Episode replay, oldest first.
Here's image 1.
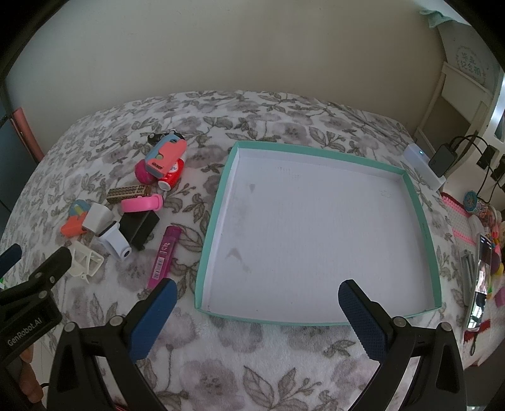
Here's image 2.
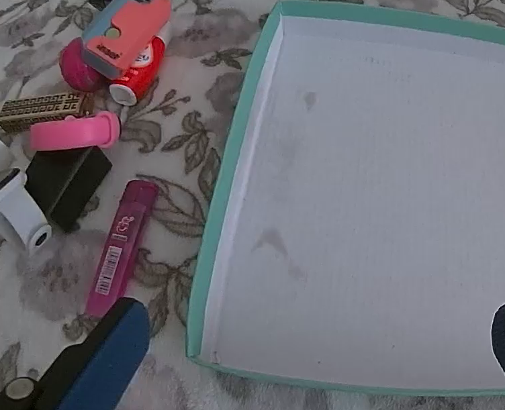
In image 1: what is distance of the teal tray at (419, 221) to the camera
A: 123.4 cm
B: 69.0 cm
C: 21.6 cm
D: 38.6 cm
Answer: C
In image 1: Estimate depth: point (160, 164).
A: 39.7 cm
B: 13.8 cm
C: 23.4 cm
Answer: C
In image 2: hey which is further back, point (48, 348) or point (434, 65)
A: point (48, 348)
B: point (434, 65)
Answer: B
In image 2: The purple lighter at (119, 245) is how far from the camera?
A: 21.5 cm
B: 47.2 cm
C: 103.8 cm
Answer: A
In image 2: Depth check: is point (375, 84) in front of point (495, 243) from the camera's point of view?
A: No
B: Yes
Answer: A
